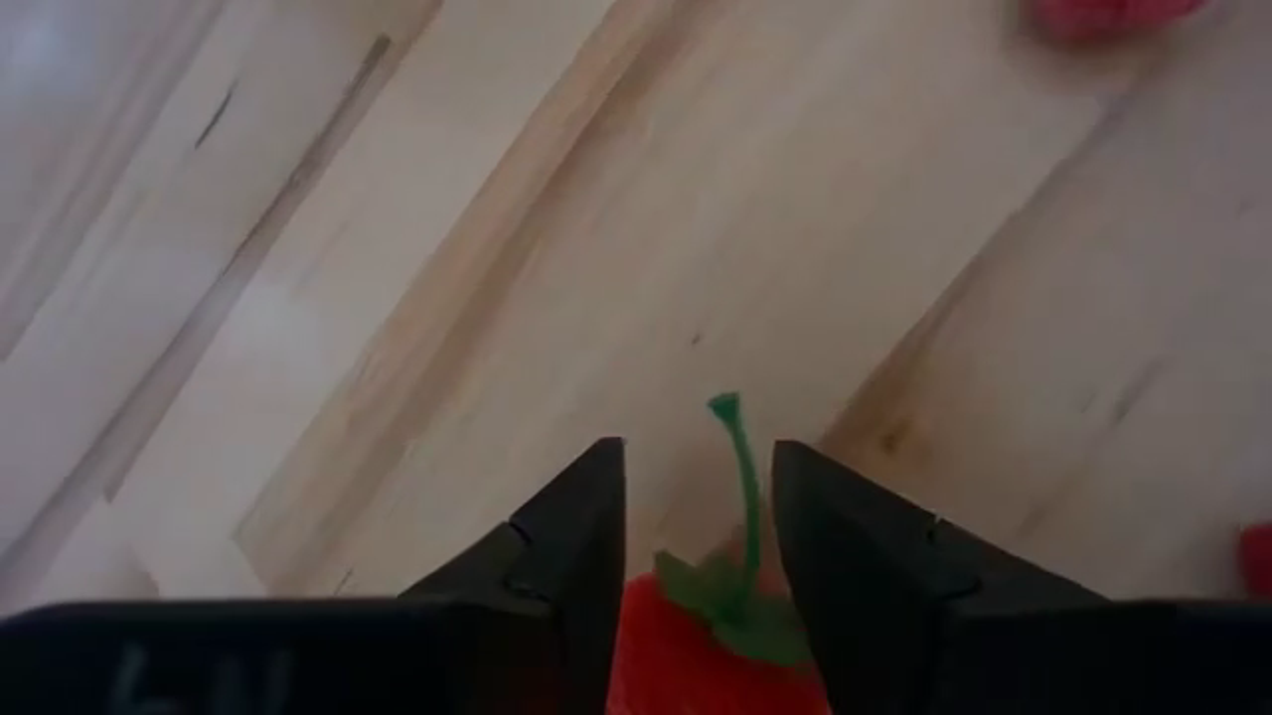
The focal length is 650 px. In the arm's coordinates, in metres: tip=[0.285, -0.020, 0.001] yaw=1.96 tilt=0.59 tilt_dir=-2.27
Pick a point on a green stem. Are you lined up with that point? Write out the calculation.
Green stem: pixel (750, 509)
Where the gripper would land: (717, 475)
Offset right in the picture ≈ 0.006 m
Offset up in the picture ≈ -0.007 m
Picture right, in the arm's axes = (cos(yaw), sin(yaw)) = (cos(1.96), sin(1.96)) = (-0.379, 0.925)
Picture up, in the arm's axes = (-sin(yaw), cos(yaw)) = (-0.925, -0.379)
Move = offset right × picture right + offset up × picture up = 0.006 × (-0.379, 0.925) + (-0.007) × (-0.925, -0.379) = (0.004, 0.008) m
Goal = tip + move = (0.285, -0.020) + (0.004, 0.008) = (0.289, -0.012) m
Distance to move = √(0.004² + 0.008²) = 0.009 m
Lined up (within 0.02 m)? 0.009 < 0.02, so yes
